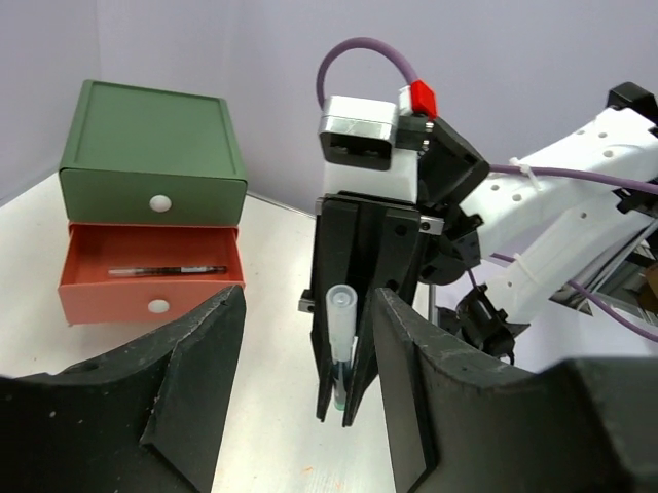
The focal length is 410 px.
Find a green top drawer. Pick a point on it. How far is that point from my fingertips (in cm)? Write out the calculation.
Where the fingertips would meet: at (306, 296), depth ≈ 14.9 cm
Green top drawer: at (151, 158), depth ≈ 43.9 cm
Forward = object depth - fingertip depth = 43.9 - 14.9 = 29.0 cm
Right of the fingertips ≈ -18.0 cm
Down from the fingertips ≈ -11.7 cm
Straight-line distance = √(forward² + right² + down²) = √(29.0² + (-18.0)² + (-11.7)²) = 36.1 cm
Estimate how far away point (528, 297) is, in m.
0.504
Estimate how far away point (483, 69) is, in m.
0.637
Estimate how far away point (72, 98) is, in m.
0.732
